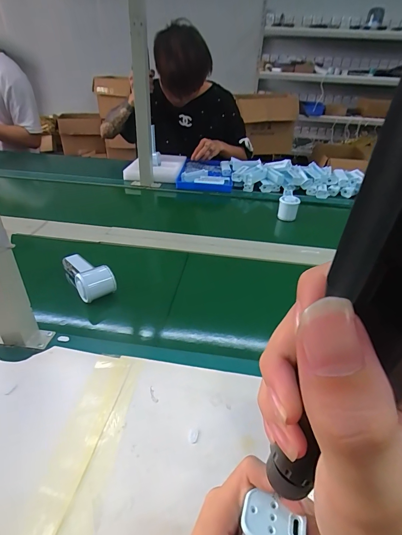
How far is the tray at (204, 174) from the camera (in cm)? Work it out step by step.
Opposite edges: (176, 179), (232, 182)
True span ≈ 20.1 cm
Apparent span = √((232 - 176)² + (182 - 179)²) = 56 px
Focal length ≈ 320 px
Distance from the camera = focal length × true span / apparent span = 320 × 20.1 / 56 = 114.9 cm
